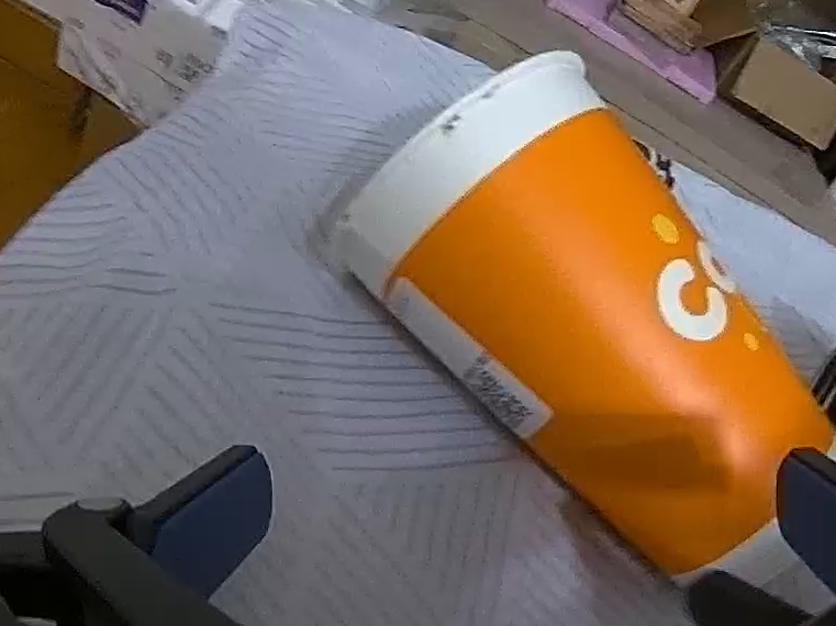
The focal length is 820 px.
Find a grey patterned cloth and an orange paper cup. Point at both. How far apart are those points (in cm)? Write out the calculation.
Grey patterned cloth: pixel (68, 356), depth ≈ 17.0 cm
Orange paper cup: pixel (573, 301), depth ≈ 18.8 cm
Difference across the image ≈ 11.8 cm
Depth difference = 18.8 − 17.0 = 1.8 cm
Total distance = √(difference across the image² + depth difference²) = √(11.8² + 1.8²) = 11.9 cm
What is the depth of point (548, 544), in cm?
20.9
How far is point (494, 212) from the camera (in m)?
0.188
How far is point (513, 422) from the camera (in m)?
0.206
